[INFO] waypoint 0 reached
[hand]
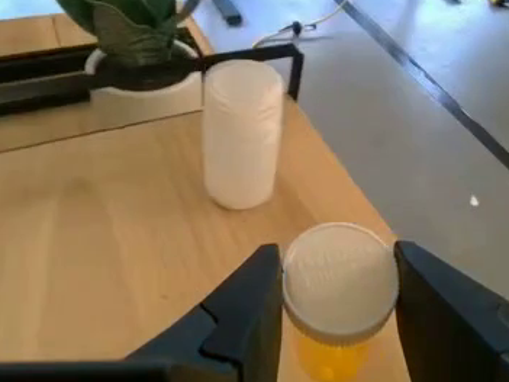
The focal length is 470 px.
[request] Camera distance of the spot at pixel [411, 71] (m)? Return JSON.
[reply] {"result_m": 2.07}
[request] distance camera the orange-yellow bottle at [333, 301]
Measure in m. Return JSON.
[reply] {"result_m": 0.09}
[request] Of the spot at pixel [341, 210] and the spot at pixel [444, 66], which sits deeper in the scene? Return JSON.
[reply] {"result": "spot at pixel [444, 66]"}
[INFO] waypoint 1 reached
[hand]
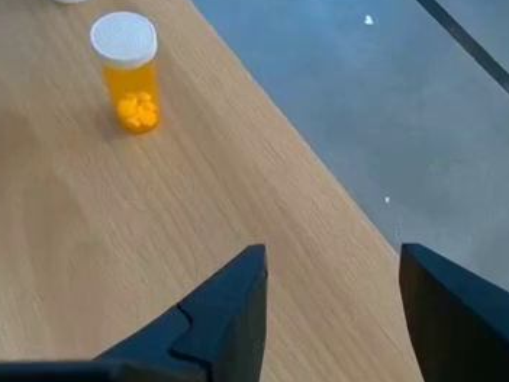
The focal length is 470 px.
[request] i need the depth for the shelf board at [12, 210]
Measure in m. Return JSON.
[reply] {"result_m": 0.23}
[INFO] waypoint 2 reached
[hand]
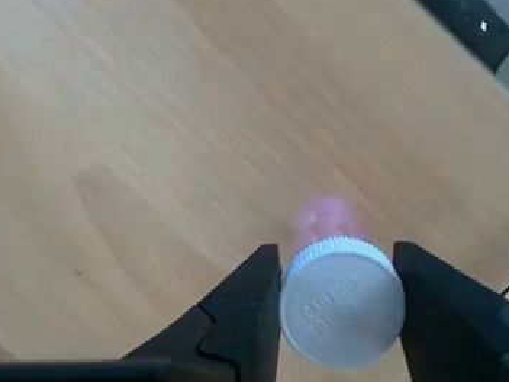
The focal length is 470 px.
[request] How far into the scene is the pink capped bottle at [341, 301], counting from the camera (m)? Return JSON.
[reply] {"result_m": 0.09}
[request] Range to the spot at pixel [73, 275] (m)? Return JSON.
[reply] {"result_m": 0.18}
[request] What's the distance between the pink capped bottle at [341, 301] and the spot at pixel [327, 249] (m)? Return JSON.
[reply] {"result_m": 0.01}
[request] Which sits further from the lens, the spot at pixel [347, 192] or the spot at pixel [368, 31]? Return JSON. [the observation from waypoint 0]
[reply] {"result": "spot at pixel [368, 31]"}
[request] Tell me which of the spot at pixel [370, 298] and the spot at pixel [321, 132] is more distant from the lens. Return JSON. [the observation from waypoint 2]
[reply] {"result": "spot at pixel [321, 132]"}
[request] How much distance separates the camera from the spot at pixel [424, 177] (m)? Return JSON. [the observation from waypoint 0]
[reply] {"result_m": 1.63}
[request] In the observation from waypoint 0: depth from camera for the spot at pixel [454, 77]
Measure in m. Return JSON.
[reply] {"result_m": 2.07}
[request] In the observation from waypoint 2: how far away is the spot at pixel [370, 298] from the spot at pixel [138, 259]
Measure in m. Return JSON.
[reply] {"result_m": 0.11}
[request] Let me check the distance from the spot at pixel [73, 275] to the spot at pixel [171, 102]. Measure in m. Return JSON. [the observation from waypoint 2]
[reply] {"result_m": 0.07}
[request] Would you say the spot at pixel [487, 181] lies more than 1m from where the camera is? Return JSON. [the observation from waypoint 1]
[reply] {"result": true}
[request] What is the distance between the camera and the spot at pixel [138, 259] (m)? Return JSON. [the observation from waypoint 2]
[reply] {"result_m": 0.18}
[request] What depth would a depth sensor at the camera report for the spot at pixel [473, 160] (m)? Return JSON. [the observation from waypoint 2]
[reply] {"result_m": 0.16}
